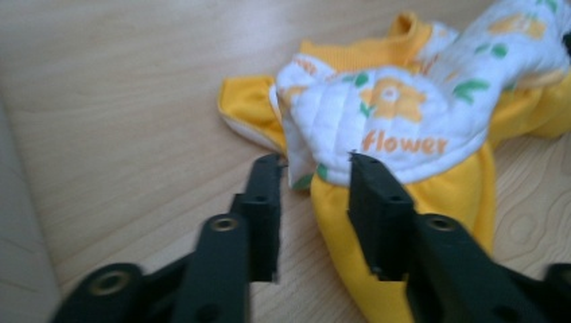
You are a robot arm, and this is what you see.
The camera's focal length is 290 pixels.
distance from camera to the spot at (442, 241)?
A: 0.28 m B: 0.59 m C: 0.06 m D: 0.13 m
C
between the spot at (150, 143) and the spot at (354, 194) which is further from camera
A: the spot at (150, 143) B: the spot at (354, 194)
A
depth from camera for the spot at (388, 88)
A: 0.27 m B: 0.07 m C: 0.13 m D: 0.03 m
C
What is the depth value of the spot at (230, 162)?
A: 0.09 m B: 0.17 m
B
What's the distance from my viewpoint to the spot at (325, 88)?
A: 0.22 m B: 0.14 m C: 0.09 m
B
